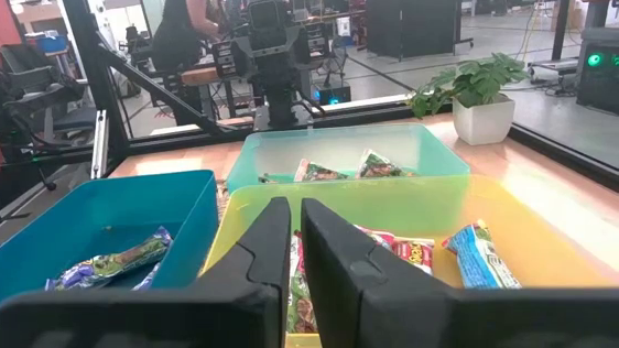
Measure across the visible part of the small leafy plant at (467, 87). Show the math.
Physical size ≈ 6.3 cm
Endpoints: (460, 66), (473, 105)
Apparent size = √((473 − 460)² + (105 − 66)²) = 41 px
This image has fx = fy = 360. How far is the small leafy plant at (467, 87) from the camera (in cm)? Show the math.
Distance from the camera = focal length × physical size ÷ apparent size = 360 × 6.3 ÷ 41 = 55.3 cm
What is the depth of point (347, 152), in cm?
54.1
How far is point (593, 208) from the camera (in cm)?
37.6
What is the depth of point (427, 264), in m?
0.307
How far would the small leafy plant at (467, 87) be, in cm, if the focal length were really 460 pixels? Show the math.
Distance from the camera = focal length × physical size ÷ apparent size = 460 × 6.3 ÷ 41 = 70.7 cm
